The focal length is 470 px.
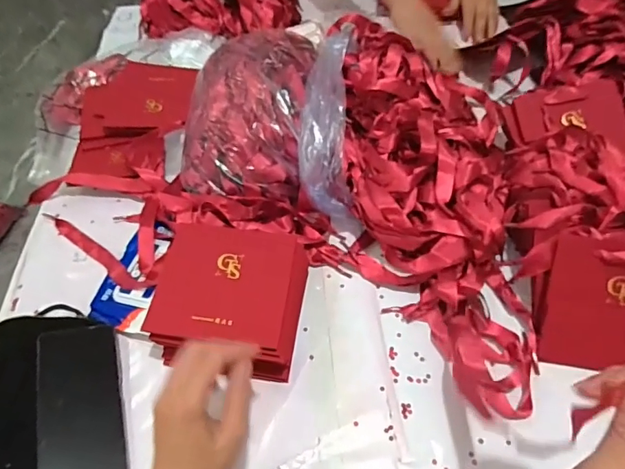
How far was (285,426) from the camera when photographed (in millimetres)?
475

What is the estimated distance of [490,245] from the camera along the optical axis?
54.7 cm

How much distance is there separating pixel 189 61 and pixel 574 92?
0.594m

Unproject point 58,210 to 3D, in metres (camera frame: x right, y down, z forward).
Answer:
(-0.356, -0.033, 0.639)

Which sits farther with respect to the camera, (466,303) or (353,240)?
(353,240)

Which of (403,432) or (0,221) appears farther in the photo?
(0,221)

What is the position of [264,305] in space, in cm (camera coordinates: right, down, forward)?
(-5.0, 7.4, 48.2)

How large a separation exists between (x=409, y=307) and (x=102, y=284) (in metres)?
0.371

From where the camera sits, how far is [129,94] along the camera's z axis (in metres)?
0.733

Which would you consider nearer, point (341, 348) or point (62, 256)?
point (341, 348)

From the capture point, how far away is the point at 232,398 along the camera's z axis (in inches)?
14.36

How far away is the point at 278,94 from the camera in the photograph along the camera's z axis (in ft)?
1.912

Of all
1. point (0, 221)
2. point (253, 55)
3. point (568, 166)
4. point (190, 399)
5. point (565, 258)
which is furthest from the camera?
point (0, 221)

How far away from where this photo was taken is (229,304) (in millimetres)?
485

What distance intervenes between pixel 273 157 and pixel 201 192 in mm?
107

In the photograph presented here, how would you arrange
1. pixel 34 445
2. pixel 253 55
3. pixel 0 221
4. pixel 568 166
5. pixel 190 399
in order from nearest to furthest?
pixel 190 399 < pixel 34 445 < pixel 568 166 < pixel 253 55 < pixel 0 221

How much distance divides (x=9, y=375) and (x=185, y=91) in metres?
0.461

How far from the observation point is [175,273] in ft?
1.644

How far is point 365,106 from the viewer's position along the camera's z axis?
0.675 m

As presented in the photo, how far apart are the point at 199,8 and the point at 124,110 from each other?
0.898ft

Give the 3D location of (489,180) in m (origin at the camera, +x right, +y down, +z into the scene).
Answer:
(0.218, -0.066, 0.581)

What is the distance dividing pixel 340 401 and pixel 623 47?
2.160 feet

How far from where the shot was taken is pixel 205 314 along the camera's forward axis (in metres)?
0.476
